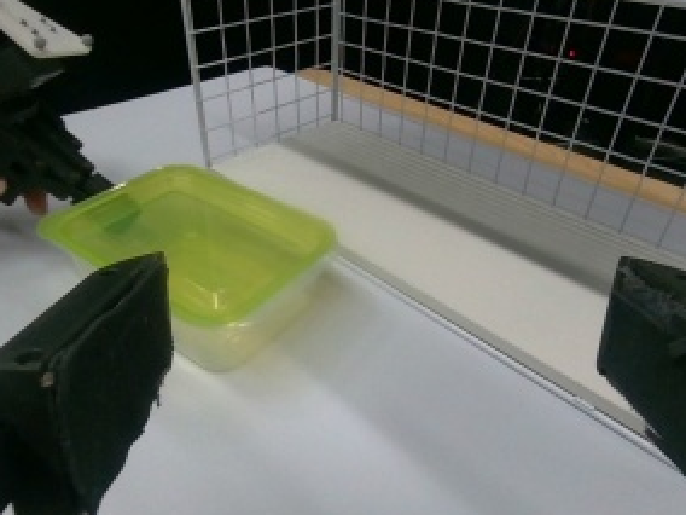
> Point (218, 117) vs the yellow-green lid at (194, 247), which is nearer the lens?
the yellow-green lid at (194, 247)
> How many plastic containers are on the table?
There is one plastic container.
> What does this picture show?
A clear plastic container with a yellow-green lid sits on a white table beside a white wire rack, with black gripper fingers in view.
> What is the direct line distance between point (85, 192) and the yellow-green lid at (194, 247)? Round it.
9 cm
> Depth ordering question: point (431, 255) in front of point (153, 475) relative to the camera?
no
